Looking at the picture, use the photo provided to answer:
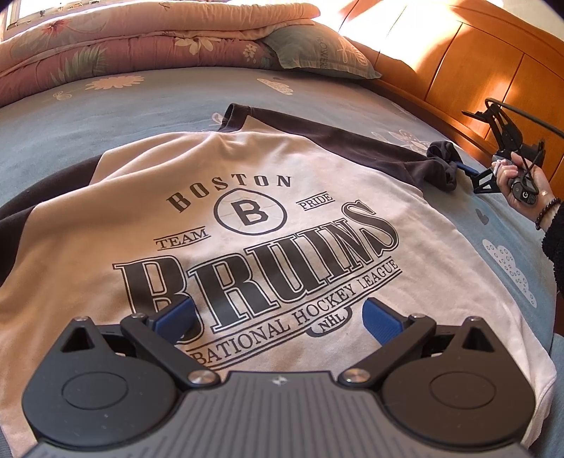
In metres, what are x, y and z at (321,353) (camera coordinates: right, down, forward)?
(0.024, 0.067, 0.142)

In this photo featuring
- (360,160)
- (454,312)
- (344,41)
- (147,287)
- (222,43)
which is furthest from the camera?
(344,41)

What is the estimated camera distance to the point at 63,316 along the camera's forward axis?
10.9 centimetres

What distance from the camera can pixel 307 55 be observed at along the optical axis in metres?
0.676

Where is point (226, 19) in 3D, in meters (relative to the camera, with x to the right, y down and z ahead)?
(-0.165, -0.677, 0.594)

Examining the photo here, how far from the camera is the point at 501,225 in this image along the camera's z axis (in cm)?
34.7

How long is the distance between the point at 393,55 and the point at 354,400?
110.7 cm

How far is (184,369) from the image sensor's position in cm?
6.3

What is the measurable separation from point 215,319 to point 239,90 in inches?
19.55

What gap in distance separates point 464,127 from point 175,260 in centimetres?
89.2

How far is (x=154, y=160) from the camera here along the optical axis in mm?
208

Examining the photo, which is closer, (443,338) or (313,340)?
(443,338)

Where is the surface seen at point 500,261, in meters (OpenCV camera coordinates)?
(0.310, 0.033, 0.271)

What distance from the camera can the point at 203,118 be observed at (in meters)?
0.347

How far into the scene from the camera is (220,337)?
0.444ft

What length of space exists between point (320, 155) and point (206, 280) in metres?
0.228

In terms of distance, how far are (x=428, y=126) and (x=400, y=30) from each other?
439mm

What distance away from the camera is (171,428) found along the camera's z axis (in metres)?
0.041

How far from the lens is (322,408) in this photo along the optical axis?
0.162 feet

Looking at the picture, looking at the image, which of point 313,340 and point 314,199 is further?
point 314,199

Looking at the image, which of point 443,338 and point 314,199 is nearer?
point 443,338

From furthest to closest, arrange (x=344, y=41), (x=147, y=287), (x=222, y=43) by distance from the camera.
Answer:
1. (x=344, y=41)
2. (x=222, y=43)
3. (x=147, y=287)

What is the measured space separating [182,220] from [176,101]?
1.004ft
